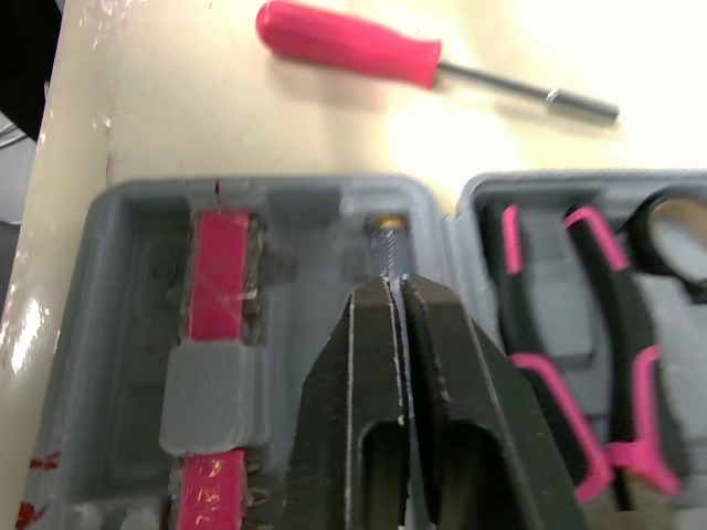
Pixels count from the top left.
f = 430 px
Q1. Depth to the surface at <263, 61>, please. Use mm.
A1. about 202 millimetres

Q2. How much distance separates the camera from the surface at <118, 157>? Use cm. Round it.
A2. about 18 centimetres

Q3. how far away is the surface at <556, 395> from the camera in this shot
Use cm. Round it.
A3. about 12 centimetres

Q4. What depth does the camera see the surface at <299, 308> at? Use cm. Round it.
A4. about 14 centimetres

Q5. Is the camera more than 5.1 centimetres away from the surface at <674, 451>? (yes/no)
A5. yes

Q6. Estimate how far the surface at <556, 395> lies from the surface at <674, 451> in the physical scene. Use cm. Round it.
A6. about 4 centimetres

